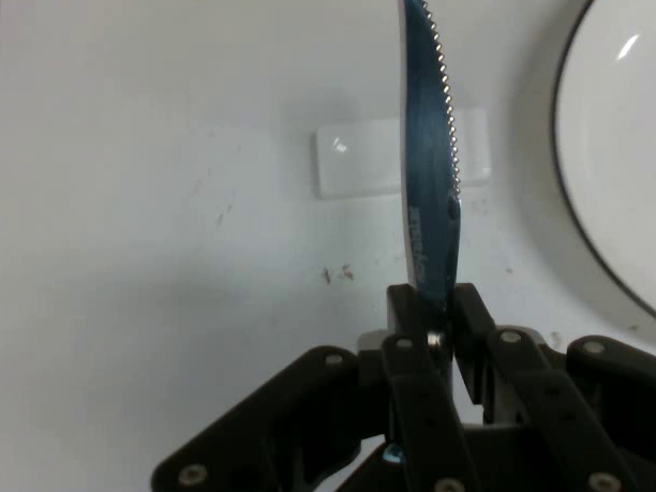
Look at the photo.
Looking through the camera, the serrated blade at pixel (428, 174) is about 17.9 cm away.
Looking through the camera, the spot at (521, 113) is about 28.2 cm away.
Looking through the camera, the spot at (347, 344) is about 28.9 cm away.
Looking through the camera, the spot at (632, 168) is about 26.6 cm away.
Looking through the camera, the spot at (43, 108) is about 31.6 cm away.
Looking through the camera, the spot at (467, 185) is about 28.0 cm away.
